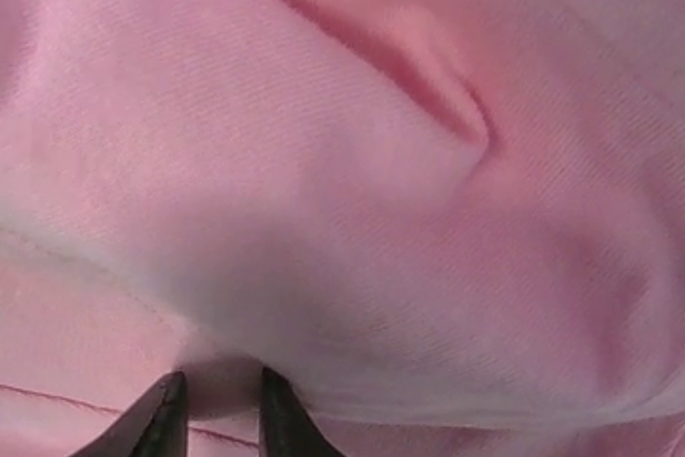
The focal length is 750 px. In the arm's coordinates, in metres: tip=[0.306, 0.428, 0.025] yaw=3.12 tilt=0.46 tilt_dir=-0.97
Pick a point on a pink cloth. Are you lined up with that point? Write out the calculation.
Pink cloth: pixel (457, 134)
Going straight down, the gripper lands at: (223, 389)
Offset right in the picture ~ 0.039 m
Offset up in the picture ~ 0.059 m
Picture right, in the arm's axes = (cos(yaw), sin(yaw)) = (cos(3.12), sin(3.12)) = (-1.000, 0.022)
Picture up, in the arm's axes = (-sin(yaw), cos(yaw)) = (-0.022, -1.000)
Move = offset right * picture right + offset up * picture up = 0.039 * (-1.000, 0.022) + 0.059 * (-0.022, -1.000) = (-0.040, -0.058) m
New position = tip + move = (0.306, 0.428) + (-0.040, -0.058) = (0.266, 0.370) m
Length of the move = sqrt((-0.040)**2 + (-0.058)**2) = 0.070 m
Lined up (within 0.02 m)? 0.070 >= 0.02, so no
